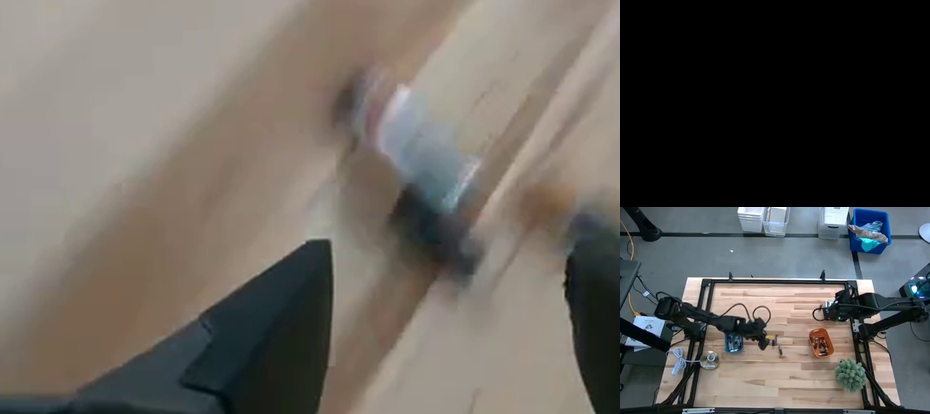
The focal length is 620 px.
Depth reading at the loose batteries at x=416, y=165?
About 20.7 centimetres from the camera.
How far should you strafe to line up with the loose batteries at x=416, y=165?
0.5 centimetres left, more or less.
